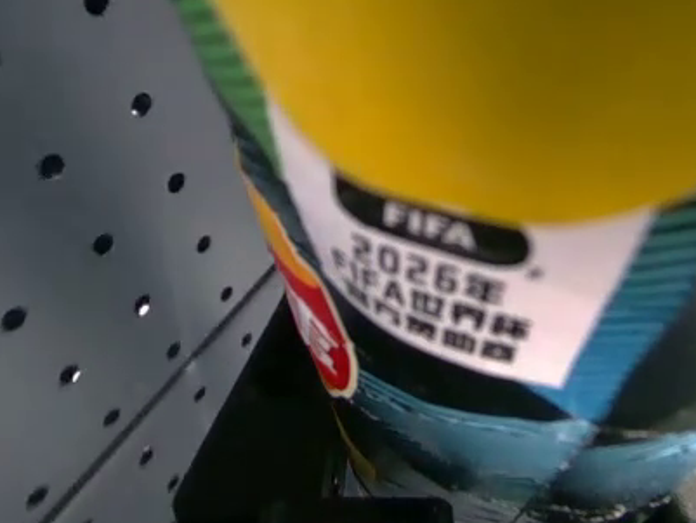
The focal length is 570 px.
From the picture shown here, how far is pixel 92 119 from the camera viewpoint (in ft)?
0.424

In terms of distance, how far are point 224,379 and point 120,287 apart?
0.067 m

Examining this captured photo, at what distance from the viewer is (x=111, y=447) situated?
17.4 cm

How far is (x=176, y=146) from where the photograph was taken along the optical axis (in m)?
0.152

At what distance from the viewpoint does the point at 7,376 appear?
0.136m

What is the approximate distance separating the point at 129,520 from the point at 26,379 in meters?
0.074

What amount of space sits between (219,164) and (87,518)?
0.109m

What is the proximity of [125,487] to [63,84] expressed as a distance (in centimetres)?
12.3

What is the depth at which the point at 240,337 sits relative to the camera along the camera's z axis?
21.0 centimetres

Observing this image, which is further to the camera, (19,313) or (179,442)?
(179,442)

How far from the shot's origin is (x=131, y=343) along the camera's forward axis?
16.4 cm

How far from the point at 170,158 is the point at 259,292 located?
0.234ft

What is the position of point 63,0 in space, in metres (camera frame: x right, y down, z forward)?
(-0.054, -0.050, 0.116)

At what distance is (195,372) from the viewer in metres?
0.193

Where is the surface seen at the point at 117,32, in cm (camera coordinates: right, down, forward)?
(-4.8, -4.9, 12.7)

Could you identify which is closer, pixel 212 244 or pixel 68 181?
pixel 68 181

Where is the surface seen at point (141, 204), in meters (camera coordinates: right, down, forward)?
(-0.051, -0.014, 0.150)

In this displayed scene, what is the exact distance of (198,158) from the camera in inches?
6.34

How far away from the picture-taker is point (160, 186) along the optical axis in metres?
0.153

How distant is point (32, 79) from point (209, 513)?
9.0cm

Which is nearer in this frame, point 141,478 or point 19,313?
point 19,313
